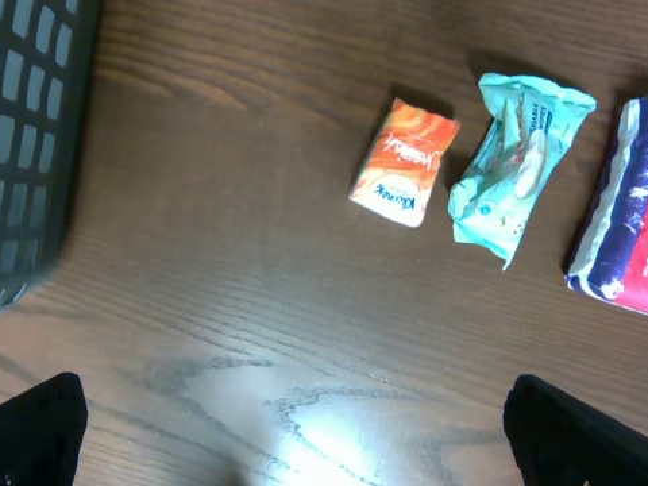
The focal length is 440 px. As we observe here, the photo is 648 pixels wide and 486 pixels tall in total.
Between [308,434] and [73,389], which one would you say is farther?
[308,434]

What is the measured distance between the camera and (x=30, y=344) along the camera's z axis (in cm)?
33.4

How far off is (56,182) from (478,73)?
0.311 metres

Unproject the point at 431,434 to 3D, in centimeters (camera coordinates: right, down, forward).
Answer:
(7.8, 14.0, 32.6)

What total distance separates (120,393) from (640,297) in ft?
1.183

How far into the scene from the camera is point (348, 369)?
0.327m

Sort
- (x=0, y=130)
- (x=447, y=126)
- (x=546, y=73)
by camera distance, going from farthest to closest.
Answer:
(x=546, y=73) → (x=447, y=126) → (x=0, y=130)

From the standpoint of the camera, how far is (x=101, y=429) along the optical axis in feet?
1.093

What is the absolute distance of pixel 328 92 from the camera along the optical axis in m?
0.324

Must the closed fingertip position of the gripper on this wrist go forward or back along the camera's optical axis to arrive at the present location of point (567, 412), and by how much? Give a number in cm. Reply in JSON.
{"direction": "back", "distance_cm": 1.7}

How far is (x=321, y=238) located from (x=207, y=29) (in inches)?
7.13

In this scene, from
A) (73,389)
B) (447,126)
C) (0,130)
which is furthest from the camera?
(447,126)

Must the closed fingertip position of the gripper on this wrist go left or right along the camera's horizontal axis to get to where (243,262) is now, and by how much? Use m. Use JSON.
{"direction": "left", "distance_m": 0.053}

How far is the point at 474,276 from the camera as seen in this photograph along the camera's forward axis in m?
0.323

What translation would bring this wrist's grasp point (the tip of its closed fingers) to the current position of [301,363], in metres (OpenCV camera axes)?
(-0.010, 0.056, 0.233)

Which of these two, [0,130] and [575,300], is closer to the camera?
[0,130]

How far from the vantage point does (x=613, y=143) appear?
1.011 feet

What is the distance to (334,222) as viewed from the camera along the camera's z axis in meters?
0.325

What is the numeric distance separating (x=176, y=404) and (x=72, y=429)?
10.45 inches

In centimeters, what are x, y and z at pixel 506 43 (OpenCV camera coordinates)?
(13.0, -14.2, 32.0)

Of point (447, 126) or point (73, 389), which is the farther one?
point (447, 126)

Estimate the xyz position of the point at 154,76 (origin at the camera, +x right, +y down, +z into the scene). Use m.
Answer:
(-0.130, -0.128, 0.327)

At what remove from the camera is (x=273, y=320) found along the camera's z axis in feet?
1.076

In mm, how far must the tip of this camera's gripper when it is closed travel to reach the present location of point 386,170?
217

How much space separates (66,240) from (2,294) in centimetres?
8.0

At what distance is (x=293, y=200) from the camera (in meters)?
0.326

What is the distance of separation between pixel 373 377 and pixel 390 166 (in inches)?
6.04
